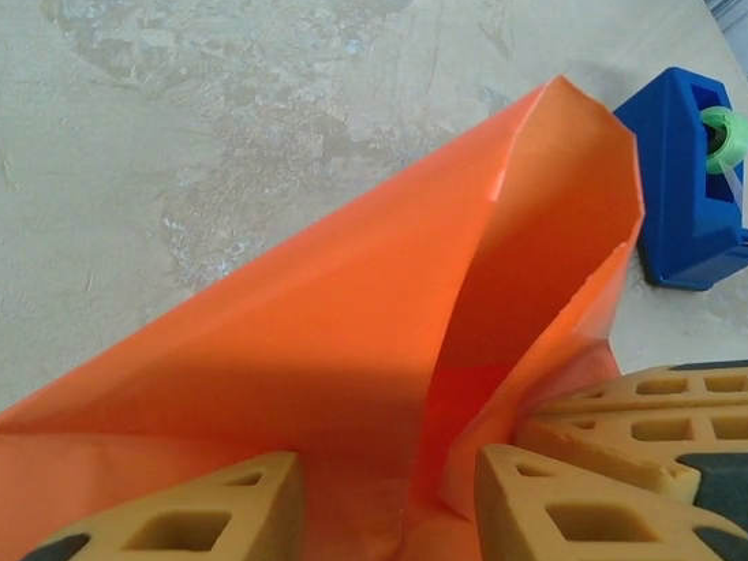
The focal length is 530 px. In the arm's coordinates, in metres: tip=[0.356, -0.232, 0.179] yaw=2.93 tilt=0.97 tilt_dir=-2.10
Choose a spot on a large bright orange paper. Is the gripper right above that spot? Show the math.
Large bright orange paper: at (381, 347)
Going straight down, the gripper lands at: (385, 470)
Gap right in the picture ≈ -0.009 m
Gap up in the picture ≈ 0.015 m
Picture right, in the arm's axes = (cos(yaw), sin(yaw)) = (cos(2.93), sin(2.93)) = (-0.978, 0.210)
Picture up, in the arm's axes = (-sin(yaw), cos(yaw)) = (-0.210, -0.978)
Move = gap right × picture right + gap up × picture up = -0.009 × (-0.978, 0.210) + 0.015 × (-0.210, -0.978) = (0.006, -0.017) m
Goal = tip + move = (0.356, -0.232) + (0.006, -0.017) = (0.362, -0.249) m
Distance to move = √(0.006² + (-0.017)²) = 0.018 m
Lined up (within 0.02 m)? 0.018 < 0.02, so yes
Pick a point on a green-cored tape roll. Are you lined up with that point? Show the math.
Green-cored tape roll: at (721, 119)
Going straight down, the gripper lands at: (385, 470)
Gap right in the picture ≈ 0.297 m
Gap up in the picture ≈ 0.253 m
Picture right, in the arm's axes = (cos(yaw), sin(yaw)) = (cos(2.93), sin(2.93)) = (-0.978, 0.210)
Picture up, in the arm's axes = (-sin(yaw), cos(yaw)) = (-0.210, -0.978)
Move = gap right × picture right + gap up × picture up = 0.297 × (-0.978, 0.210) + 0.253 × (-0.210, -0.978) = (-0.344, -0.185) m
Goal = tip + move = (0.356, -0.232) + (-0.344, -0.185) = (0.012, -0.417) m
Distance to move = √((-0.344)² + (-0.185)²) = 0.391 m
Lined up (within 0.02 m)? 0.391 ≥ 0.02, so no
